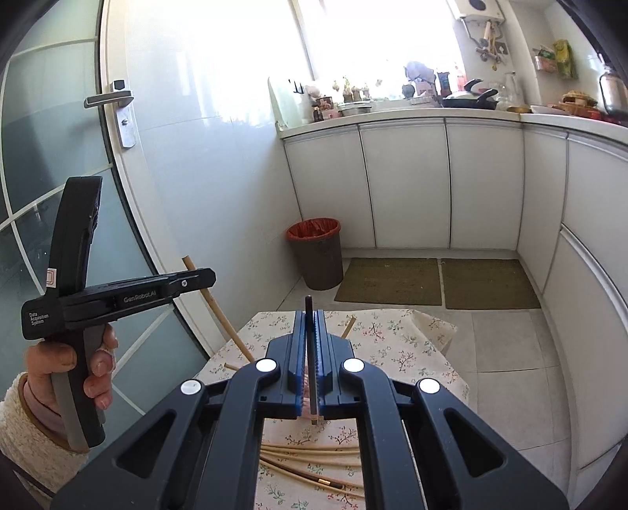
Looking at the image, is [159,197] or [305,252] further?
[305,252]

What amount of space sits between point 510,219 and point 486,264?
275 millimetres

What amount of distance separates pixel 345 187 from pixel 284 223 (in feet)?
1.162

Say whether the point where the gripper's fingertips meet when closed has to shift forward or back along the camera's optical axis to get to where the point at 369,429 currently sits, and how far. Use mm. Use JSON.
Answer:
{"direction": "back", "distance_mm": 78}

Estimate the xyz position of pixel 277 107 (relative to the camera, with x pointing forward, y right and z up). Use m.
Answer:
(1.049, -0.166, 0.774)

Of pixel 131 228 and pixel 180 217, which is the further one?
pixel 180 217

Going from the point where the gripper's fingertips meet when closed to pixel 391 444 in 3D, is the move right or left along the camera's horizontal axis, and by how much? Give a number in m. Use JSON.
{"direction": "right", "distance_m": 0.019}

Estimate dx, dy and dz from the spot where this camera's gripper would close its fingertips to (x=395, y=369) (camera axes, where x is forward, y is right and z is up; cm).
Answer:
(32.8, 18.1, -19.8)

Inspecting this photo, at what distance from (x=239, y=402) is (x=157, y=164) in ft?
2.354

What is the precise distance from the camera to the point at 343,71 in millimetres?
1332

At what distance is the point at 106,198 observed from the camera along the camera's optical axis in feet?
1.161

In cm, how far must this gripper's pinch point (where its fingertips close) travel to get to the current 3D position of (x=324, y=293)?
106.2

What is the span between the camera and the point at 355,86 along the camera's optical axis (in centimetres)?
133.3

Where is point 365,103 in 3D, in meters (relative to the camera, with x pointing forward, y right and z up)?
(1.253, 0.344, 0.970)

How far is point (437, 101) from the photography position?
1.028 metres

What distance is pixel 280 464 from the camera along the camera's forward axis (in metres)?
0.315

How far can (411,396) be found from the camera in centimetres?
6.6

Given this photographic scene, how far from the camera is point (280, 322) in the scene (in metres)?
0.669

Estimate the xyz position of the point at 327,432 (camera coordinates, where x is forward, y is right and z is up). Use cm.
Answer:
(36.4, 3.2, -32.1)

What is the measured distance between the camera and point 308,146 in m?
1.108

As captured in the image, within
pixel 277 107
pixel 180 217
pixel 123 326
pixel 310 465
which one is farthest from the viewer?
pixel 277 107

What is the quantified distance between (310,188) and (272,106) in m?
0.484

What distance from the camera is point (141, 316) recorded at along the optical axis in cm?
44.1

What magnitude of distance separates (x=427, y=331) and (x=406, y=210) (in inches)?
27.47

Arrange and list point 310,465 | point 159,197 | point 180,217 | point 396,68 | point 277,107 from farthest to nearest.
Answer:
point 396,68 > point 277,107 > point 180,217 > point 159,197 > point 310,465

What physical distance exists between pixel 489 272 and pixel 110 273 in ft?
4.727

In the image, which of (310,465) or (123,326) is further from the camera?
(123,326)
